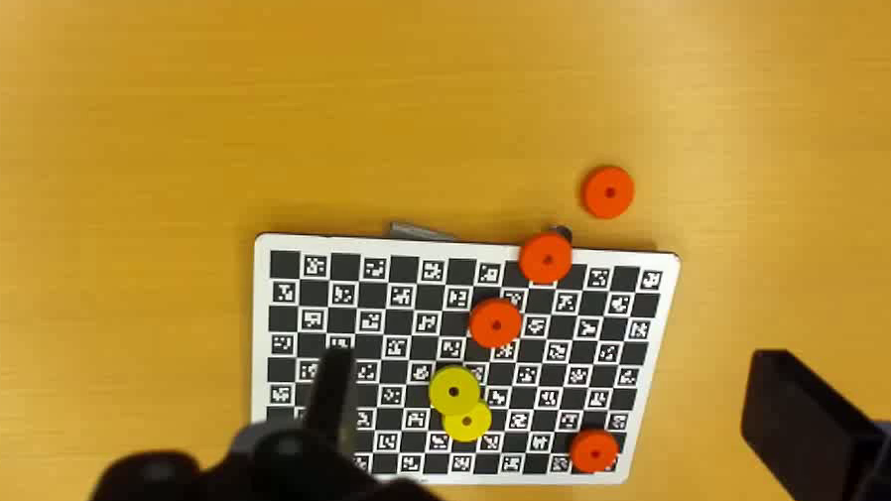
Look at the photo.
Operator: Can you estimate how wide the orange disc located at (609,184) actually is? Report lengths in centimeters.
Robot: About 3.7 cm.
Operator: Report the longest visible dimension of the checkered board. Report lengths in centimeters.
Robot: About 29.7 cm.
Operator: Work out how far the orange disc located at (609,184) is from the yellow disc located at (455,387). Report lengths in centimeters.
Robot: About 18.1 cm.
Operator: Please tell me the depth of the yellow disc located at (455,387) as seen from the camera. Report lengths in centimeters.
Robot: About 53.0 cm.
